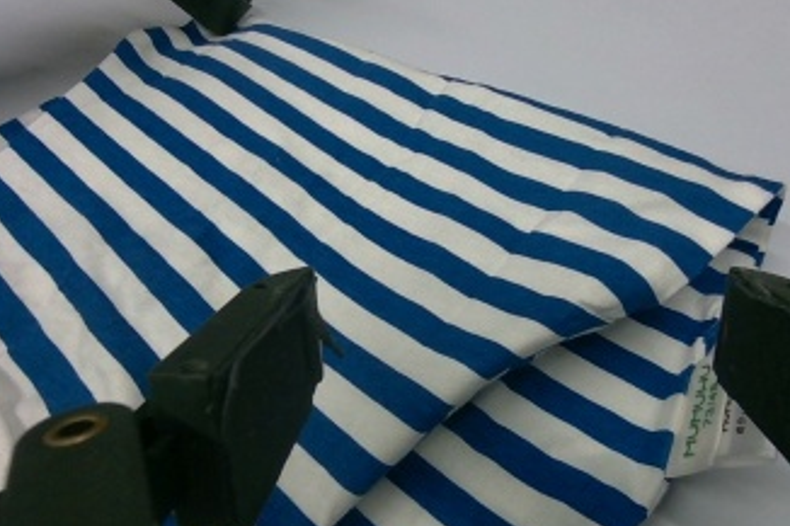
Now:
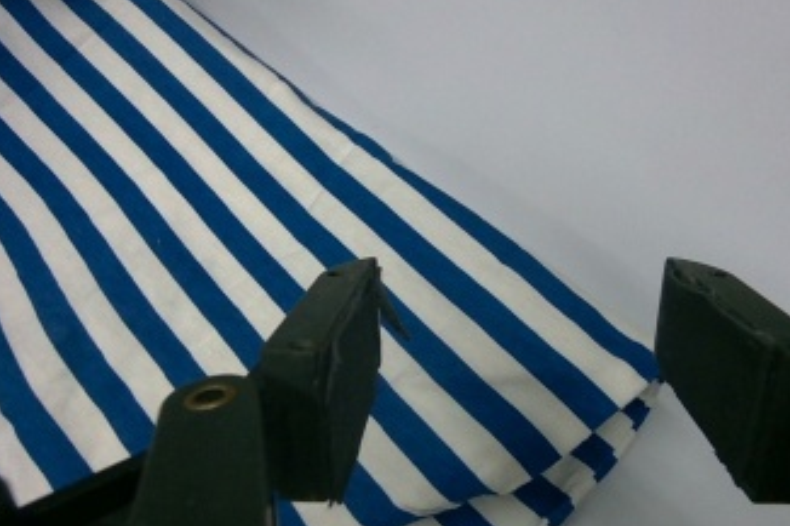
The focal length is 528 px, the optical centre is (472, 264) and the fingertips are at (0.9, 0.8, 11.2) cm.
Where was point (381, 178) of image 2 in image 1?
[482, 96]
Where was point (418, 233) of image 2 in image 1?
[527, 127]
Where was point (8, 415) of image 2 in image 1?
[157, 294]
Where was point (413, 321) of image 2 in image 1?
[539, 187]
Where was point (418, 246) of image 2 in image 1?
[529, 135]
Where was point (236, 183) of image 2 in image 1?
[340, 116]
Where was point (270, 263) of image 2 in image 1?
[385, 168]
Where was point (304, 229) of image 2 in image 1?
[413, 141]
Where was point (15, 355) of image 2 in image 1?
[156, 249]
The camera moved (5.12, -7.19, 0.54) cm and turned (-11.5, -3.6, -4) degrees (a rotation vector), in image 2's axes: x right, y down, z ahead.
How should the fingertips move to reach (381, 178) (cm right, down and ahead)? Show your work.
Match in image 1: (482, 96)
Lens distortion: small
Without the rotation = (482, 96) rotated by (11.5, 3.6, 4) degrees = (535, -29)
Shift in y = -29 - 178 = -207 px
Pixels from centre = -29 - 264 = -293 px
Depth = (focal length * move down - pixels from centre * move ahead) / shift = (528 * (-7.19) - (-293) * 0.54) / (-207) = (-3796.32 - (-158.22)) / (-207) = -3638.1 / (-207) = 17.6 cm
Right of the camera = (x - centre x) * depth / focal length = (381 - 472) * 17.6 / 528 = -3.0 cm
Down from the camera = (y - centre y) * depth / focal length = (178 - 264) * 17.6 / 528 = -2.9 cm
Offset = (right, down, depth) - fingertips = (-3.0, -2.9, 17.6) - (0.9, 0.8, 11.2) = (-3.9, -3.7, 6.4) cm
Between the fingers? no
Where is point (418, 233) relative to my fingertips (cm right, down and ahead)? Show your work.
Match in image 1: (527, 127)
Lens distortion: small
Without the rotation = (527, 127) rotated by (11.5, 3.6, 4) degrees = (581, 10)
Shift in y = 10 - 233 = -223 px
Pixels from centre = 10 - 264 = -254 px
Depth = (focal length * move down - pixels from centre * move ahead) / shift = (528 * (-7.19) - (-254) * 0.54) / (-223) = (-3796.32 - (-137.16)) / (-223) = -3659.16 / (-223) = 16.4 cm
Right of the camera = (x - centre x) * depth / focal length = (418 - 472) * 16.4 / 528 = -1.7 cm
Down from the camera = (y - centre y) * depth / focal length = (233 - 264) * 16.4 / 528 = -1.0 cm
Offset = (right, down, depth) - fingertips = (-1.7, -1.0, 16.4) - (0.9, 0.8, 11.2) = (-2.6, -1.8, 5.2) cm
Between the fingers? no
